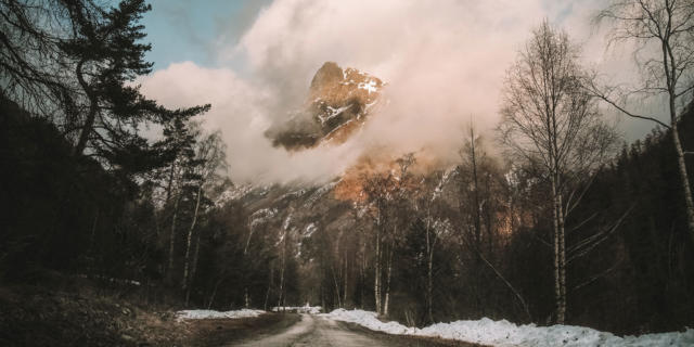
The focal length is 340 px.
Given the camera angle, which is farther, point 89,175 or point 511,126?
point 511,126

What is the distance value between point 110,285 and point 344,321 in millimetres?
17593

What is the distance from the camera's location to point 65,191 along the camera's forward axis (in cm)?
649

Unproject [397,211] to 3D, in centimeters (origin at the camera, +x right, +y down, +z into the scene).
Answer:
(404, 309, 2720)

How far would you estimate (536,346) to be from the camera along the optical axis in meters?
8.98

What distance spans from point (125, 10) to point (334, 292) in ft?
186

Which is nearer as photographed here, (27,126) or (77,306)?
(27,126)

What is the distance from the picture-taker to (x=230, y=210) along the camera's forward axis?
36906mm

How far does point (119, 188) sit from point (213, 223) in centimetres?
2430

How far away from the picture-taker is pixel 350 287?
54.5 metres

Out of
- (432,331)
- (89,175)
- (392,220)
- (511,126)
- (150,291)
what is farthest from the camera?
(392,220)

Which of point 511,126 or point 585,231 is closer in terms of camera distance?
point 511,126

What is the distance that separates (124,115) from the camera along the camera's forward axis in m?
7.53

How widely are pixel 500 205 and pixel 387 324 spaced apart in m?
9.80

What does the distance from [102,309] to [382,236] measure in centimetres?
2195

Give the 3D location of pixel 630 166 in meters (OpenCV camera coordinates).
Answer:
(33.48, -0.83, 40.06)

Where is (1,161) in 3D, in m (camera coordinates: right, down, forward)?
(-5.62, -0.20, 5.52)

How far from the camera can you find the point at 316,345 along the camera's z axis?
9477 mm

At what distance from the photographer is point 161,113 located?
8516 mm

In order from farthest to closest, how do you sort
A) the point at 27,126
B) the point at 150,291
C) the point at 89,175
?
the point at 150,291
the point at 89,175
the point at 27,126

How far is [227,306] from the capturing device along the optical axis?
33.1m

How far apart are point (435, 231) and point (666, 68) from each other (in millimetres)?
15727

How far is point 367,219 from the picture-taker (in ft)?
96.8
